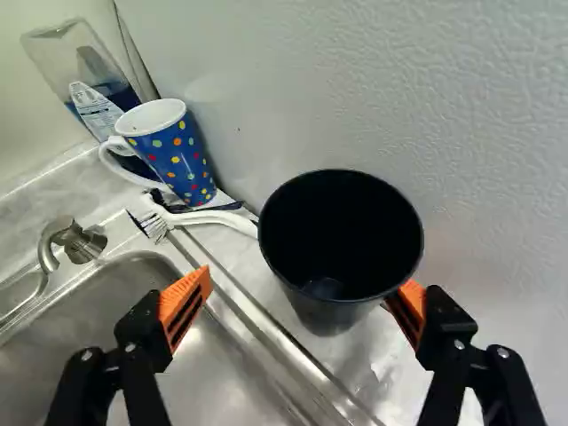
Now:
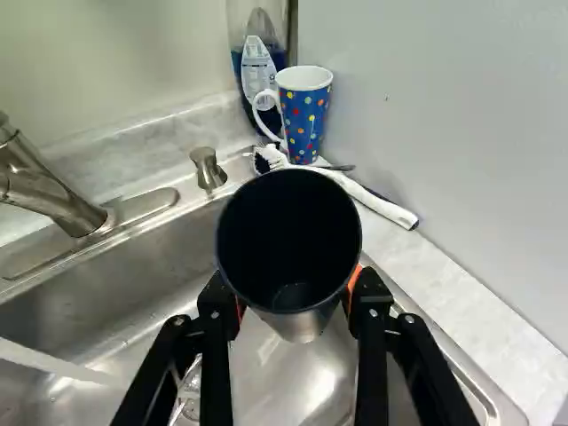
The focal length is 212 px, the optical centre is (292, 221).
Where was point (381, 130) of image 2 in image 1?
[250, 161]
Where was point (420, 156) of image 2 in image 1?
hidden
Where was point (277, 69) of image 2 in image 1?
[124, 111]
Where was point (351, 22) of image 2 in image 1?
[173, 47]
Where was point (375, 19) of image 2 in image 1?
[188, 42]
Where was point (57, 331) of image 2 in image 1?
out of view
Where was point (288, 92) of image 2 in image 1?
[130, 140]
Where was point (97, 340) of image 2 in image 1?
out of view
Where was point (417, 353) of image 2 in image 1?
on the gripper
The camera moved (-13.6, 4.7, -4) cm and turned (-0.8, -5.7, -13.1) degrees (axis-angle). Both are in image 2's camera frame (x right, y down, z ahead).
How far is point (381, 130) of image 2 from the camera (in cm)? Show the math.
Same point in image 1: (250, 161)
Lens distortion: small
Corrected for the turn = (250, 161) rotated by (0.8, 5.7, 13.1) degrees = (286, 153)
Parallax in x = 286 - 381 = -95 px
Pixels from centre = 286 - 292 = -6 px
Depth = (focal length × move right - pixels from centre × move ahead) / parallax = (212 × (-13.6) - (-6) × (-4)) / (-95) = (-2883.2 - 24) / (-95) = -2907.2 / (-95) = 30.6 cm
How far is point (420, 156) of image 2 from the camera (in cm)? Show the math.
Same point in image 1: hidden, so can't triangulate
Depth by eye ≈ 27.3 cm
